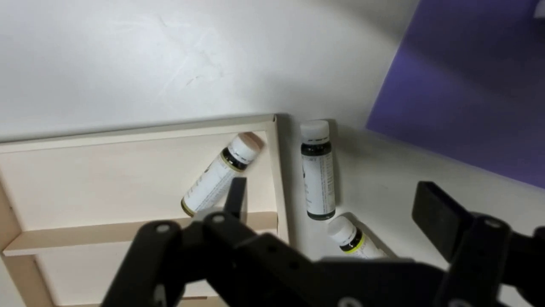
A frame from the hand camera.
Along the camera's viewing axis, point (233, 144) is 23.7 cm out.
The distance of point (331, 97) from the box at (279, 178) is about 7.5 cm.
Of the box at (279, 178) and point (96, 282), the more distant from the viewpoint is point (96, 282).
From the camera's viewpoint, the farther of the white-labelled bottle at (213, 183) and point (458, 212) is the white-labelled bottle at (213, 183).
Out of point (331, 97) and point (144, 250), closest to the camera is point (144, 250).
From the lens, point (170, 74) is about 24.1 cm away.
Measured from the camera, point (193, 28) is 22.9 cm away.
